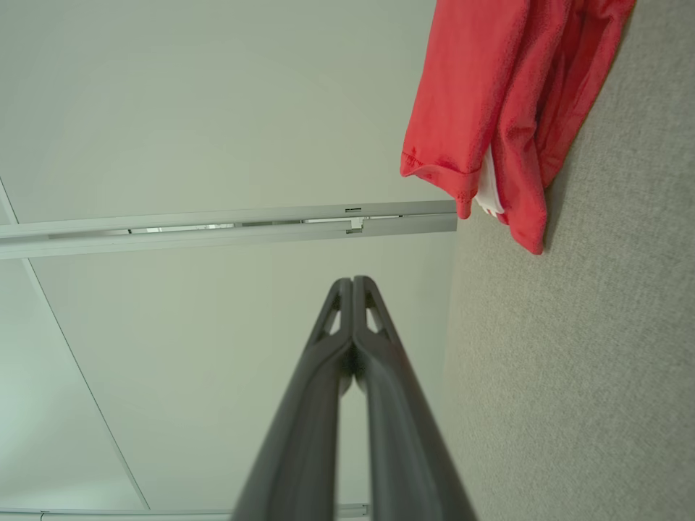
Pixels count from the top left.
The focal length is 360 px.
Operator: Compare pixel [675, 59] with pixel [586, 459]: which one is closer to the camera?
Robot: pixel [675, 59]
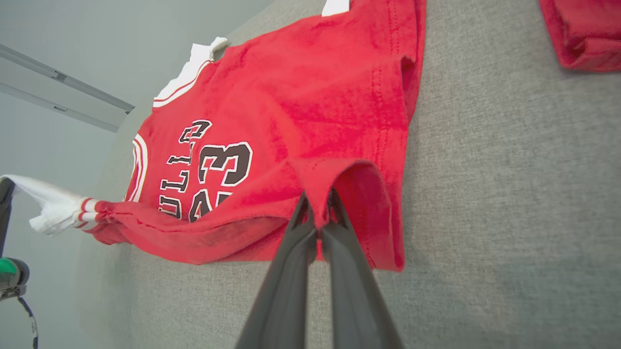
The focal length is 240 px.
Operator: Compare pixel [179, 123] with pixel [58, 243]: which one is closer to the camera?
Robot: pixel [179, 123]
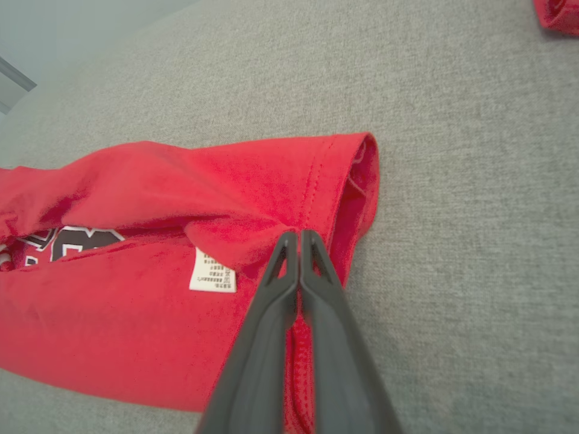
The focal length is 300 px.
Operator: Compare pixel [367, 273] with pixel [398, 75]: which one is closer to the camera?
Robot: pixel [367, 273]
